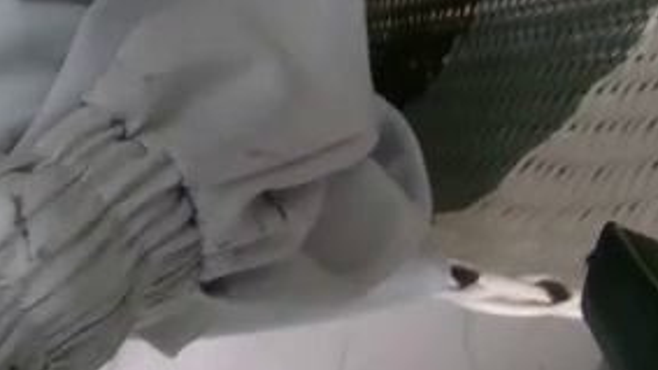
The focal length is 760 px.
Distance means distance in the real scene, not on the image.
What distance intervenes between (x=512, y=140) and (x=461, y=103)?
0.282 ft

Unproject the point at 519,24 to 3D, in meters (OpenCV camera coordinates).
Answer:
(0.132, -0.111, 0.559)

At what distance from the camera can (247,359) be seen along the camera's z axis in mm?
705

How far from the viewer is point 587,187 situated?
1.192 feet

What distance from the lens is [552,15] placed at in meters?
0.542

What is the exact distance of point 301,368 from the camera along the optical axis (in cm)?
74.1

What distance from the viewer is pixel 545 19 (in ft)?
1.787

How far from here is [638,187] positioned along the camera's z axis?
1.113ft

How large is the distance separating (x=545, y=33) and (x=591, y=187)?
0.659 ft

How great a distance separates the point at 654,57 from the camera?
17.66 inches

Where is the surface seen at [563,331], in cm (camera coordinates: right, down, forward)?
(29.1, 18.4, 95.3)

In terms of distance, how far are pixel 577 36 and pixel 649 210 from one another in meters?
0.223

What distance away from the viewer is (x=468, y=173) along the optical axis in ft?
1.425

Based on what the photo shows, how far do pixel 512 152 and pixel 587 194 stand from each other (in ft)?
0.271

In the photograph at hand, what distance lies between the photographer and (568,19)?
528 mm

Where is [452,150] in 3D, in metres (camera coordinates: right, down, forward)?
(0.074, -0.020, 0.472)
